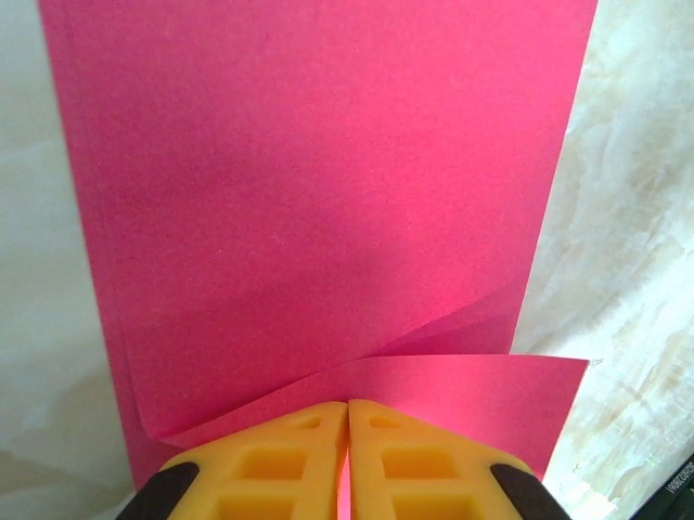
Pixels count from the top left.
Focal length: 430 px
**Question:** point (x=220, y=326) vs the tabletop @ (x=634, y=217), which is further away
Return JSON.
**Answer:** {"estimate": "tabletop @ (x=634, y=217)"}

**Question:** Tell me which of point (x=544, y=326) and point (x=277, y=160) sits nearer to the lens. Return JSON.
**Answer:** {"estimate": "point (x=277, y=160)"}

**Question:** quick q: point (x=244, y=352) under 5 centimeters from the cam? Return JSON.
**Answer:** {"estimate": false}

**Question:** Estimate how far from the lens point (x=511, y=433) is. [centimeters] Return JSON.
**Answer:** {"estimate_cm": 13.9}

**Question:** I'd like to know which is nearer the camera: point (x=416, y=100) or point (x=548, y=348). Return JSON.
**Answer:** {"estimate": "point (x=416, y=100)"}

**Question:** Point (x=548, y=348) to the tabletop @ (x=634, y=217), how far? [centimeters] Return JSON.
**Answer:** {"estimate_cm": 5.0}

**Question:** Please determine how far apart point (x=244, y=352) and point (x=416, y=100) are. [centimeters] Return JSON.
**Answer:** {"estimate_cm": 5.1}

